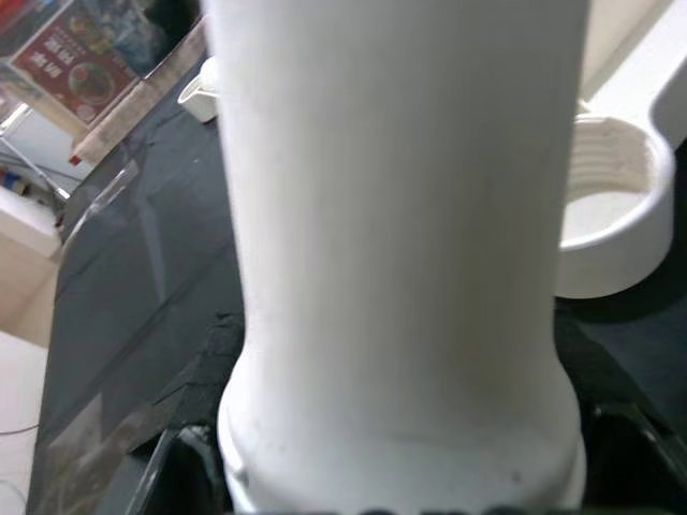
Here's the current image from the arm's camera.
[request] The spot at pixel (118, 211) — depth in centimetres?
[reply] Around 54.0cm
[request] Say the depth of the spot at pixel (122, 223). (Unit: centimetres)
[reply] Around 50.5cm
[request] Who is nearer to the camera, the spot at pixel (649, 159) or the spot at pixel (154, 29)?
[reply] The spot at pixel (649, 159)
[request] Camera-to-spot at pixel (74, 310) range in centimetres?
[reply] Around 44.0cm
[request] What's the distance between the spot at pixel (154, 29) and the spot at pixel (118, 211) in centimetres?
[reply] Around 67.5cm
